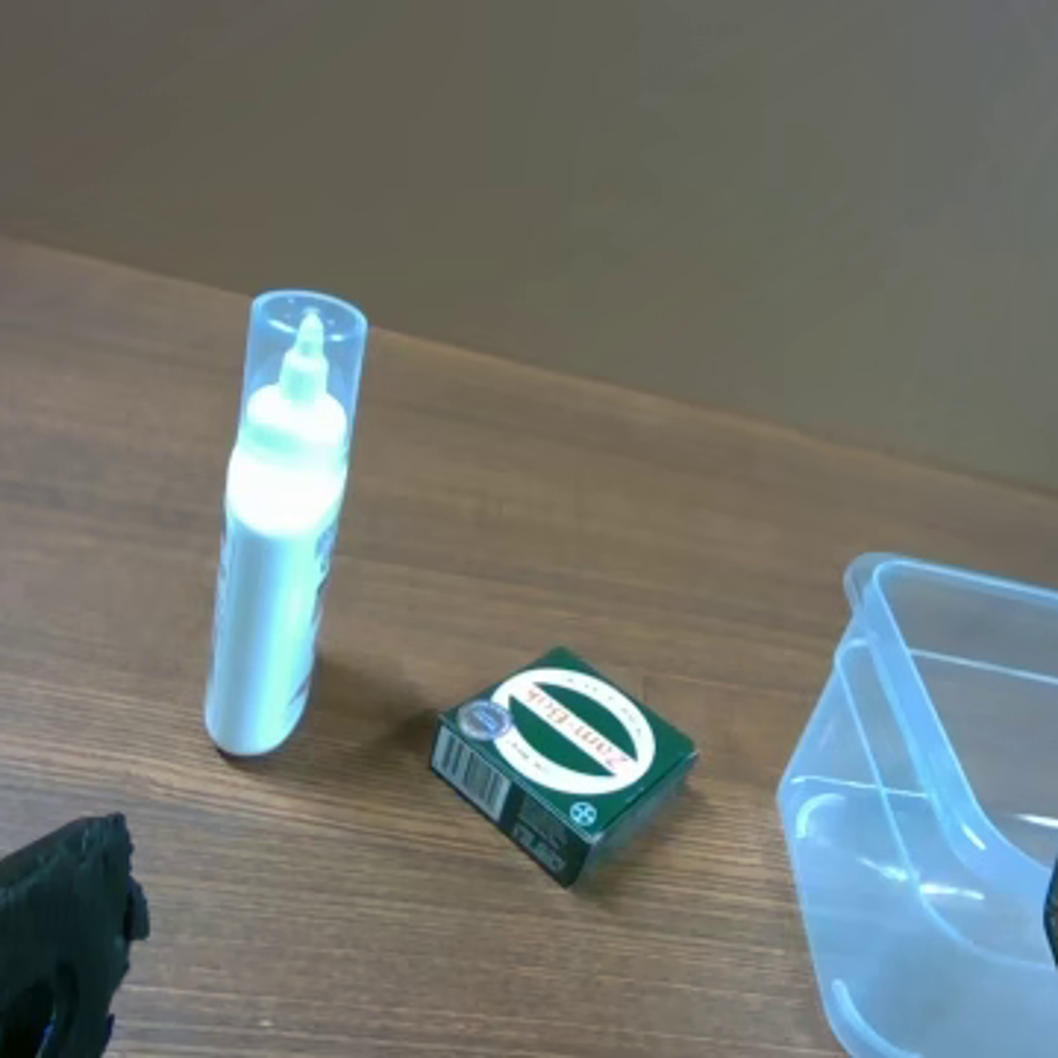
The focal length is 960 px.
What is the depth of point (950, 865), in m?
0.223
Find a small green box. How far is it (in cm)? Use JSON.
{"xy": [568, 762], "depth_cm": 29.8}
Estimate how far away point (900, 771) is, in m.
0.255
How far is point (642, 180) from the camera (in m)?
0.550
